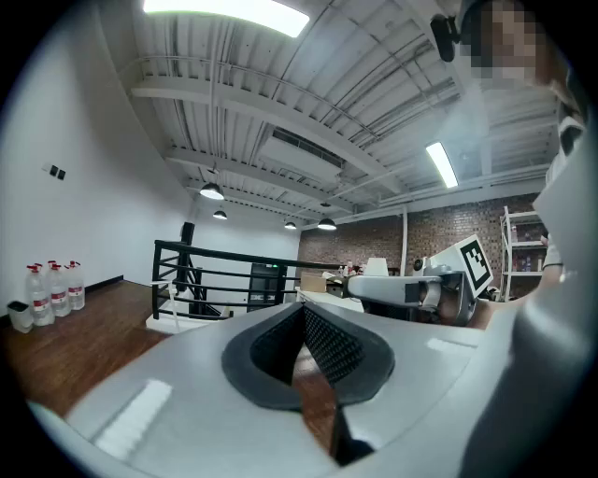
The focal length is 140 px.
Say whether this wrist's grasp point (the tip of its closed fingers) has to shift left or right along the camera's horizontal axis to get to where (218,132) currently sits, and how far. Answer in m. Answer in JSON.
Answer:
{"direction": "left", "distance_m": 1.512}

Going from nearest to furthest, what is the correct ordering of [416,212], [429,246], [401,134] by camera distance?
[401,134] → [429,246] → [416,212]

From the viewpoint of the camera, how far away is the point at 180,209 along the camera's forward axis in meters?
4.05

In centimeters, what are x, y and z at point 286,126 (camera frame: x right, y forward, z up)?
(-17.3, 163.5, 146.6)

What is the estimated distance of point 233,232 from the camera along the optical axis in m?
5.80

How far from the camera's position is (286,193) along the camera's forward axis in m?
4.72

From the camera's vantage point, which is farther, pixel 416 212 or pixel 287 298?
pixel 287 298

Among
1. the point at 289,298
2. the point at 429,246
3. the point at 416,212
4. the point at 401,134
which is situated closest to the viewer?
the point at 401,134

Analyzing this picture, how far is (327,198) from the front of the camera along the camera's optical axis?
3.92m

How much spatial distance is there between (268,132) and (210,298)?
641.7cm

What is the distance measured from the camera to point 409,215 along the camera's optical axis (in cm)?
303.2

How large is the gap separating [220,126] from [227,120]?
0.22 metres

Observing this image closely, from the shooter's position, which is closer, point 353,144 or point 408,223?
point 353,144

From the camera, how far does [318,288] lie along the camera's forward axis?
48.09 inches

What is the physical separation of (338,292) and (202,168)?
14.892ft

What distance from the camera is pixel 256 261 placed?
1.62 m

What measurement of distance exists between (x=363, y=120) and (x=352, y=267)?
217.1 cm

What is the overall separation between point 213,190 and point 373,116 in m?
3.01

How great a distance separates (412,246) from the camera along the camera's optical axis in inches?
112.46

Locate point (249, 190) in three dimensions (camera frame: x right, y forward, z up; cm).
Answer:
(-177.5, 482.0, 157.7)

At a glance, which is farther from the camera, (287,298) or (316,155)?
(287,298)

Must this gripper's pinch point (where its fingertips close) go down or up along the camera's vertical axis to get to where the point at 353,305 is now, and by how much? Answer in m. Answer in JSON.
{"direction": "down", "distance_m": 0.462}

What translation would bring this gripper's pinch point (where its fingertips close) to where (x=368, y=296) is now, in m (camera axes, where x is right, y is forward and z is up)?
(0.065, 0.023, -0.012)

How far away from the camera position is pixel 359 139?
1.98 meters

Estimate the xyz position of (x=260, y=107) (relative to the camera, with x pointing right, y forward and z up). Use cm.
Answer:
(-48.3, 136.8, 157.6)

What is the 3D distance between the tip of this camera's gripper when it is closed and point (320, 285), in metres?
1.20

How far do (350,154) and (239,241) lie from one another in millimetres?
5433
